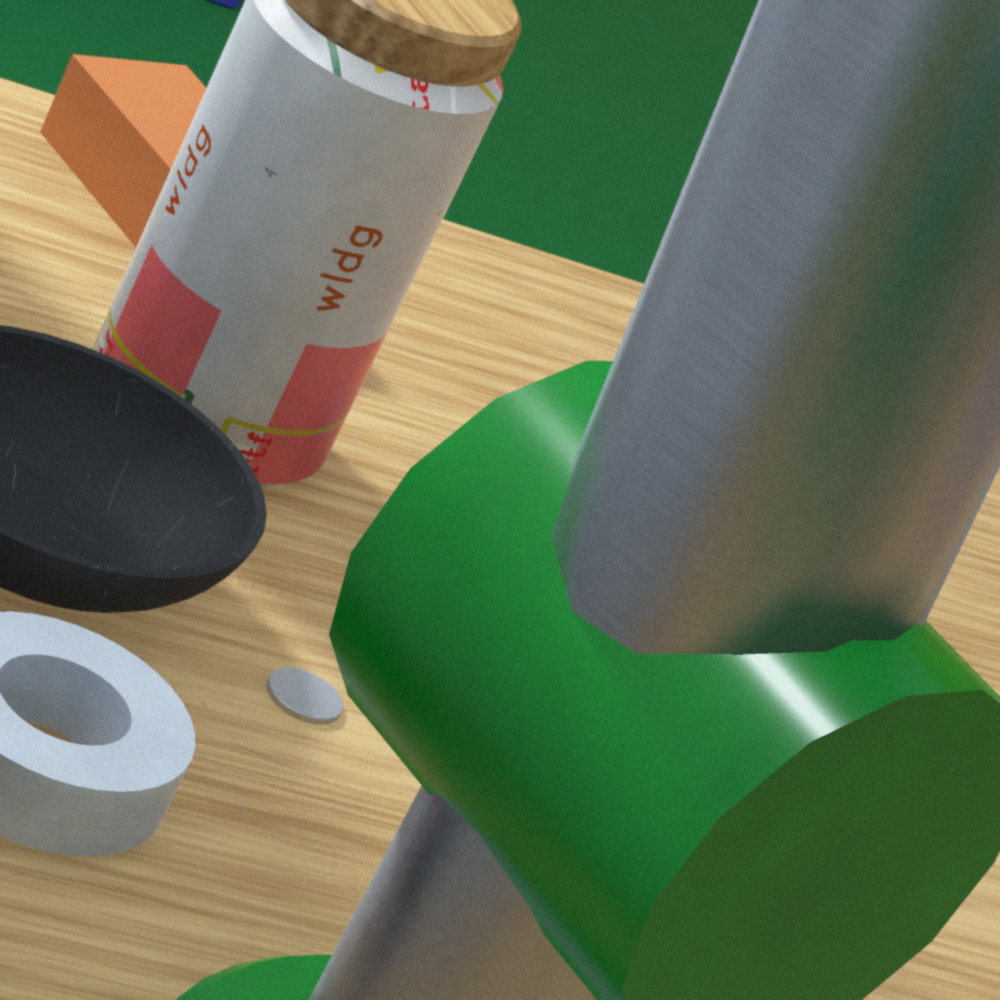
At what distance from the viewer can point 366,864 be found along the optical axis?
0.879m

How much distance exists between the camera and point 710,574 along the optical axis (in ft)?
2.091

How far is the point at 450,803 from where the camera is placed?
68.8cm

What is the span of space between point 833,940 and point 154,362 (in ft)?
1.164

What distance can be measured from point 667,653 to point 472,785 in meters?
0.049

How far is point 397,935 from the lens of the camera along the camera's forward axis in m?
0.700

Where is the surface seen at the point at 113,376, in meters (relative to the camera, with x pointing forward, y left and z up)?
(0.959, 0.099, 0.032)

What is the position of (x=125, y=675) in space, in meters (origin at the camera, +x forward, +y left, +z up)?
(0.862, 0.086, -0.040)

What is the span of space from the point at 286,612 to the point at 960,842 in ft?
1.014

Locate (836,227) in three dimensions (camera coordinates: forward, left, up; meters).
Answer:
(0.600, -0.054, 0.044)

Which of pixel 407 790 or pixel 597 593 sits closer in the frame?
pixel 597 593

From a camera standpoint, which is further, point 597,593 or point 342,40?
point 342,40

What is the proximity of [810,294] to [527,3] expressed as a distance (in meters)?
2.780

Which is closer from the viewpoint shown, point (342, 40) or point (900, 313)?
point (900, 313)

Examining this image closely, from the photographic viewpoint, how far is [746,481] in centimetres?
62.7

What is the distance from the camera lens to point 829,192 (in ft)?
1.963

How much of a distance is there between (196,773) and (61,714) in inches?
1.46

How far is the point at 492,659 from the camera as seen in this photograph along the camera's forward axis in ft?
2.181

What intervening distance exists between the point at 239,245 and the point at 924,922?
1.091 ft

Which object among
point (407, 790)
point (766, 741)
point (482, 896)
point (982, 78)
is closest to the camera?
point (982, 78)

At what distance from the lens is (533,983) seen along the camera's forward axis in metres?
0.683

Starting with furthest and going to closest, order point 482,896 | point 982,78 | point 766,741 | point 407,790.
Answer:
point 407,790
point 482,896
point 766,741
point 982,78

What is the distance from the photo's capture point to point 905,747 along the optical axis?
649 mm
